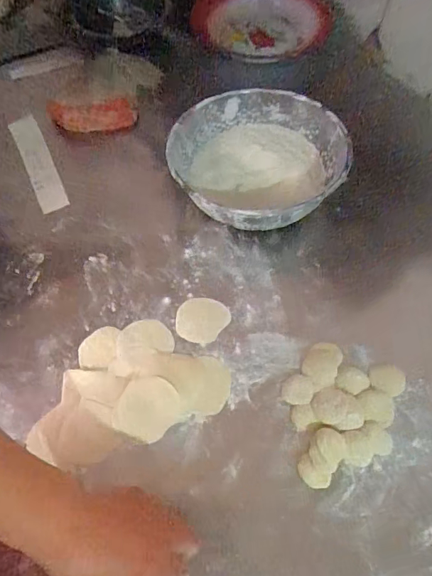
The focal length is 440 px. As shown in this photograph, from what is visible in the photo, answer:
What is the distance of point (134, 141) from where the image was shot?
64.3 centimetres

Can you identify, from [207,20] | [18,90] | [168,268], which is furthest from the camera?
[207,20]

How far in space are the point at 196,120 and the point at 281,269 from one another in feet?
0.800

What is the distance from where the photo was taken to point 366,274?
662 mm

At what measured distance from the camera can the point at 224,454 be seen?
1.478 feet

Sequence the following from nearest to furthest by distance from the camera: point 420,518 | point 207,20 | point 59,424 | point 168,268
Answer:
point 420,518 → point 59,424 → point 168,268 → point 207,20

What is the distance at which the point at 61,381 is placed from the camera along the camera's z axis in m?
0.483

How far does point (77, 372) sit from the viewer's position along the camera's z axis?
0.488 metres

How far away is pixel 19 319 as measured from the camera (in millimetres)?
523

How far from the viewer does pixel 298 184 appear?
1.889 feet

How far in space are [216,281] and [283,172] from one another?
17.7cm

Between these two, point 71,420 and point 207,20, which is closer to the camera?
point 71,420

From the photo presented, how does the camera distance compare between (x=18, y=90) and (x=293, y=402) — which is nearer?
(x=293, y=402)

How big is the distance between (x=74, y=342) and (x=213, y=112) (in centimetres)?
36.5

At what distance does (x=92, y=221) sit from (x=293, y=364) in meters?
0.324

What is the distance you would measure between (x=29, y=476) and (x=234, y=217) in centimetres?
32.7

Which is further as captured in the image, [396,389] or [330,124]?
[330,124]

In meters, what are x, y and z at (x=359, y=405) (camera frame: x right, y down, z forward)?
(0.149, 0.122, 0.455)

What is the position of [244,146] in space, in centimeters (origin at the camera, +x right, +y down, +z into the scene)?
(3.9, -19.6, 60.8)

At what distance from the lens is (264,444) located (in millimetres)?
452

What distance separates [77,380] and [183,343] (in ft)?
0.406

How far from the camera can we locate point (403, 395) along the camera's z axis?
0.463 metres

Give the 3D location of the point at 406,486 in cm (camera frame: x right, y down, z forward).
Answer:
(18.4, 19.2, 42.5)
